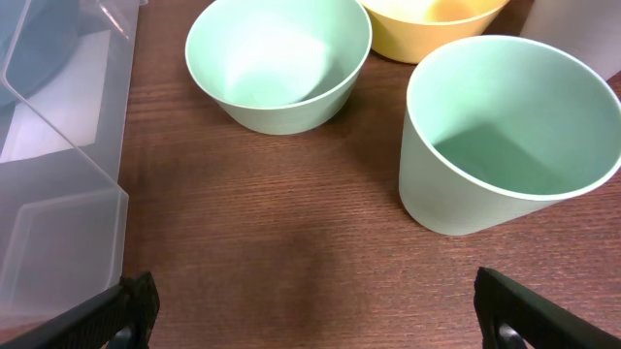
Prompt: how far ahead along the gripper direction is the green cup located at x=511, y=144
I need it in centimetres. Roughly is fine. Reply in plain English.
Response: Measured along the approach axis, the fingertips are short of the green cup located at x=511, y=144 by 9 centimetres.

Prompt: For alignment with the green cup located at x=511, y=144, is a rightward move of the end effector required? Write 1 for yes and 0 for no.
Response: 1

